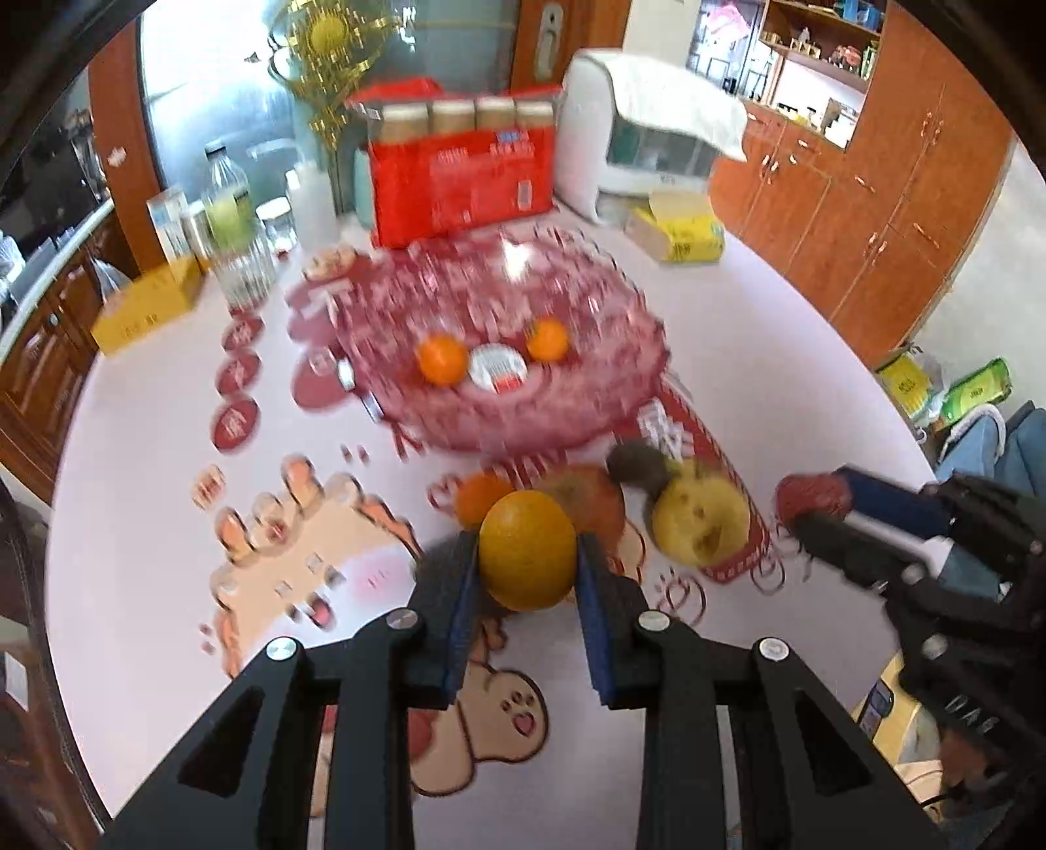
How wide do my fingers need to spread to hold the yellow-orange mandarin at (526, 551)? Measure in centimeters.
2.8

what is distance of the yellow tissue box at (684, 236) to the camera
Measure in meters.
0.497

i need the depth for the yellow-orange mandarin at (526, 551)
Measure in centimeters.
10.8

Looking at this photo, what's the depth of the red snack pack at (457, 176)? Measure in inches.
16.9

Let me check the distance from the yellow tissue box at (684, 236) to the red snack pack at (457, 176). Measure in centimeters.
33.0

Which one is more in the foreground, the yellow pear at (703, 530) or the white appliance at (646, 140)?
yellow pear

